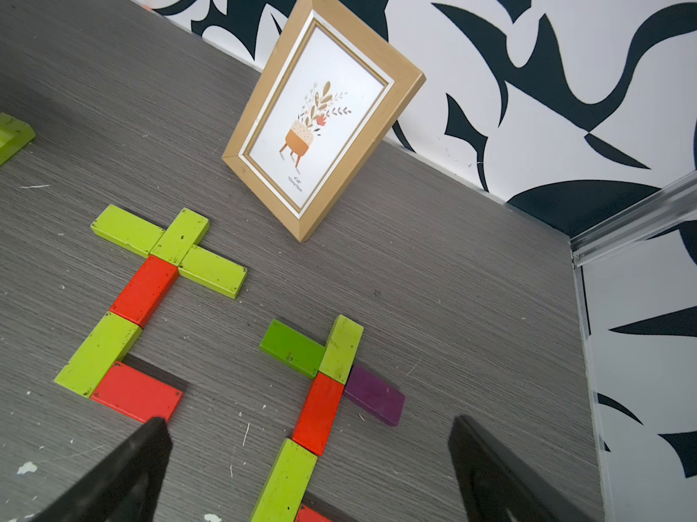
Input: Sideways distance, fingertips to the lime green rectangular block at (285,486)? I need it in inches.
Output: 1in left
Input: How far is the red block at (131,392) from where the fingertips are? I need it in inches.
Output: 8in
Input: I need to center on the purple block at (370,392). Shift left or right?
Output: right
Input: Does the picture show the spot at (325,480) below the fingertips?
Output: yes
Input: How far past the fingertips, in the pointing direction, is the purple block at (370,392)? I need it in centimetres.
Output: 14cm
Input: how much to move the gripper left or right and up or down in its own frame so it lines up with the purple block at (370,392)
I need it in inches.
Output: 2in right, 5in down
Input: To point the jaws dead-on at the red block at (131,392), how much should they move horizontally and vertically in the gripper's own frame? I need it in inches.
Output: 6in left, 4in down
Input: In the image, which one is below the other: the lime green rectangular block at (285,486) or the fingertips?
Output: the lime green rectangular block at (285,486)
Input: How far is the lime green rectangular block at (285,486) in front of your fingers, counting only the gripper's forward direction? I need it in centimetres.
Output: 7cm
